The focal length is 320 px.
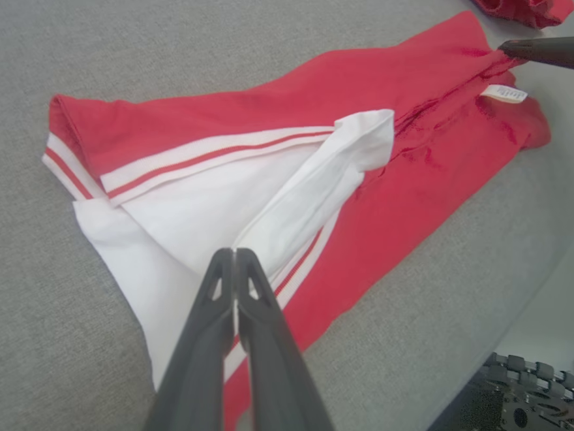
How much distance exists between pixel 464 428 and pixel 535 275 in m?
0.144

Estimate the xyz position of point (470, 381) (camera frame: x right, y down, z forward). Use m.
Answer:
(0.119, 0.108, 0.215)

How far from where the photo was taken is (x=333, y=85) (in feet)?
0.747

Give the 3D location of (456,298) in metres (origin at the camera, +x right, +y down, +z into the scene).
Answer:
(0.119, 0.059, 0.238)

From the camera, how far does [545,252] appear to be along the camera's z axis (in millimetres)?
293

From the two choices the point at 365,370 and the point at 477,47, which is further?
the point at 477,47

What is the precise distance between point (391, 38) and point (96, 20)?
25.1 cm

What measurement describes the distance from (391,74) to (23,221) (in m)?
0.265

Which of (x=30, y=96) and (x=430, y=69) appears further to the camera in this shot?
(x=430, y=69)

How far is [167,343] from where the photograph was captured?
14.7 centimetres

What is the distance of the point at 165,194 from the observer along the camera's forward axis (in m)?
0.161

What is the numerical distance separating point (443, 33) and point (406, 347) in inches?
11.23

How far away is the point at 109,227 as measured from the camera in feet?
0.497

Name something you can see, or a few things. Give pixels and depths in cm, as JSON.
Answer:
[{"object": "white sleeve", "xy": [282, 215], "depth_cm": 15.5}]

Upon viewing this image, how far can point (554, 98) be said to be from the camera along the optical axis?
15.69 inches

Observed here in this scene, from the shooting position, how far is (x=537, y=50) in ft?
1.009

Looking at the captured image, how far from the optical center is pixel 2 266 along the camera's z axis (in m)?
0.135

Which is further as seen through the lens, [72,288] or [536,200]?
[536,200]
